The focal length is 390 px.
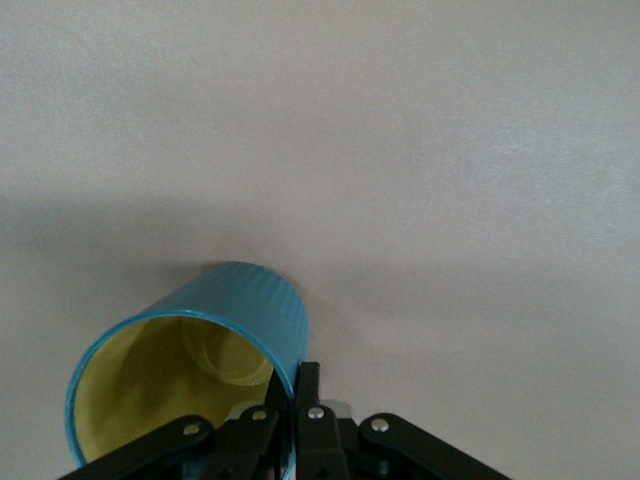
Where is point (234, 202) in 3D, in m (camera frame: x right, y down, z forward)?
(-0.050, -0.022, 0.220)

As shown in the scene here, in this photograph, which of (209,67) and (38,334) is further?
(38,334)

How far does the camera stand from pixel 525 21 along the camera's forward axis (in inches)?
8.05

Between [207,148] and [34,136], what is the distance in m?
0.100

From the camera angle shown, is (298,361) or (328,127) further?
(328,127)

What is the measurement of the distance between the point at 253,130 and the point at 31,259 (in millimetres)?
153

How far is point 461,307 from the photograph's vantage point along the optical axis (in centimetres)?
22.4

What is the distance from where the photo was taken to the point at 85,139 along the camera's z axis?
0.218 m

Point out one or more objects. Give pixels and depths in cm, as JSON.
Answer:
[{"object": "teal ribbed cup", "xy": [216, 345], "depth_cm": 22.5}]

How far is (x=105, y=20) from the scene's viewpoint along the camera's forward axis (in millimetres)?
209

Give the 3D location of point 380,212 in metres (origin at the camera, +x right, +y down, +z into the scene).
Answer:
(0.033, -0.016, 0.219)

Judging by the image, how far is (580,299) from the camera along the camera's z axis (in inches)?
8.71

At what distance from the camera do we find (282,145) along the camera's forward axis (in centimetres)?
21.6

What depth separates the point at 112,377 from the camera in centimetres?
16.5

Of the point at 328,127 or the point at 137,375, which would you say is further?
the point at 328,127

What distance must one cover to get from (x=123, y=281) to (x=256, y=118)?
123 mm

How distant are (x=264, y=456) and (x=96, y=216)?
185mm

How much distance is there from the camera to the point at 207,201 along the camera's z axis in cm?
22.0
